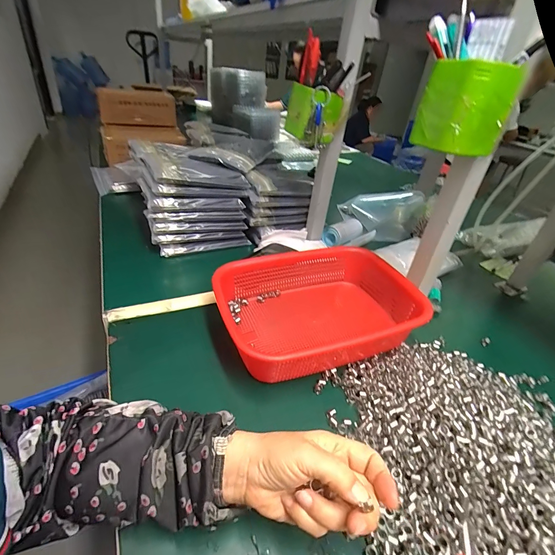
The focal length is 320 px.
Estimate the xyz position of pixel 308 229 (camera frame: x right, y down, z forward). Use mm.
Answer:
(72, -110, 738)

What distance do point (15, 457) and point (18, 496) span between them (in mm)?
26

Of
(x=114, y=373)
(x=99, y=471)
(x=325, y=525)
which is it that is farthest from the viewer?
(x=114, y=373)

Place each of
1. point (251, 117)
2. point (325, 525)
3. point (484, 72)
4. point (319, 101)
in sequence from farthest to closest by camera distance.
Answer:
point (251, 117), point (319, 101), point (484, 72), point (325, 525)

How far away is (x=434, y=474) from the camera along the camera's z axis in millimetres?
314

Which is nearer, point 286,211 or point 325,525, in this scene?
point 325,525

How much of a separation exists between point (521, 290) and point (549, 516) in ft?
1.71

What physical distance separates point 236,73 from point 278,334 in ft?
6.54

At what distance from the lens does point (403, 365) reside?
42.9 cm

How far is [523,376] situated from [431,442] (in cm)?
24.3

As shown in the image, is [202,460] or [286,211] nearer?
[202,460]

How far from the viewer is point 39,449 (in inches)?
9.71

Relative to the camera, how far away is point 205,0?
4.489 feet

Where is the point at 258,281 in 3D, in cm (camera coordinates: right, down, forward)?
(-3.2, 0.7, 53.5)

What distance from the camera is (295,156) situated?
59.26 inches

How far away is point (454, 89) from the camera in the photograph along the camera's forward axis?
31.7 centimetres

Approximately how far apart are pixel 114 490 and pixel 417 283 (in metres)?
0.45

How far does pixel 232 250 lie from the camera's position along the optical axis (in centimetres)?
70.5

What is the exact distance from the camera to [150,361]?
42.8 centimetres

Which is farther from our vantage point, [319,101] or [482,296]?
[482,296]

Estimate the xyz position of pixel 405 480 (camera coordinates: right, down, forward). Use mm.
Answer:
(127, 202, 316)

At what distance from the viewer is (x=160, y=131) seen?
4.041 ft

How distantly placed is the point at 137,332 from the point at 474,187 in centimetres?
49.8
